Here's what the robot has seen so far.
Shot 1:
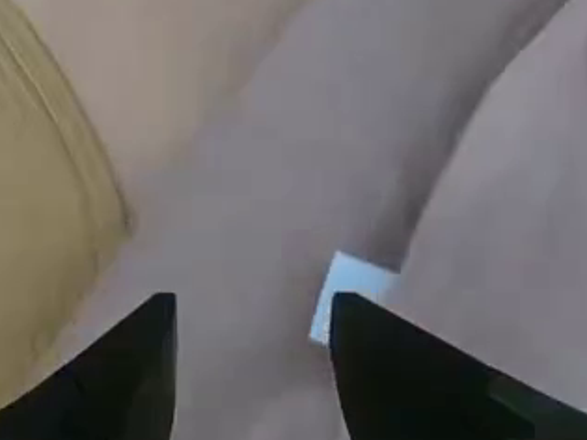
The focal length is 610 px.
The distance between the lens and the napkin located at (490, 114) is 7.4 inches.
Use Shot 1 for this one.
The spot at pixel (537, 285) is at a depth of 7.0 inches.
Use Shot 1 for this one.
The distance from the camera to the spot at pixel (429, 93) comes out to 7.7 inches.
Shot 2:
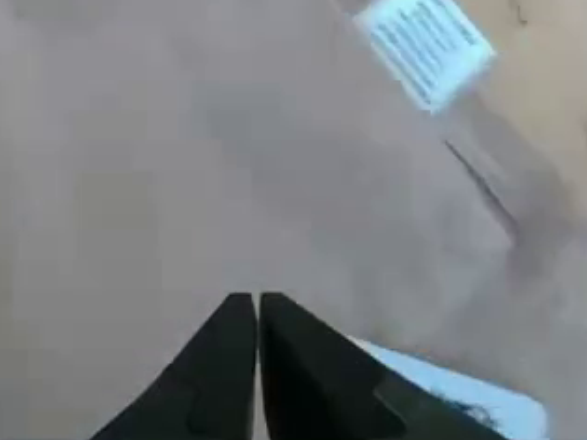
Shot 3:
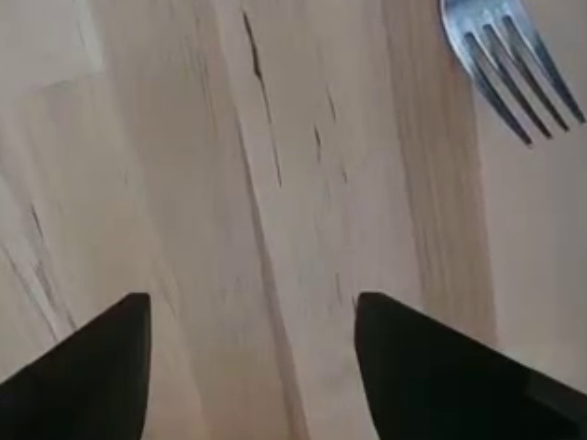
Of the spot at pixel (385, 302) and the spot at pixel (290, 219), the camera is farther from the spot at pixel (290, 219).
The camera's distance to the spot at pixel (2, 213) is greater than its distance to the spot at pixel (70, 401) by 6.5 inches.
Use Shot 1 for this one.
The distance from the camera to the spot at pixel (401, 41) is 7.8 inches.
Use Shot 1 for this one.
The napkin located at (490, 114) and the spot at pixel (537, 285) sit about 2.0 inches from each other.
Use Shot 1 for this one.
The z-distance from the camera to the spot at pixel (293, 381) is 6.9 inches.
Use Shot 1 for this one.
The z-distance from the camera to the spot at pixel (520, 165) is 7.2 inches.
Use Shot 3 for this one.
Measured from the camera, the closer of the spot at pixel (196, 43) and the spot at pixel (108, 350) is the spot at pixel (108, 350).
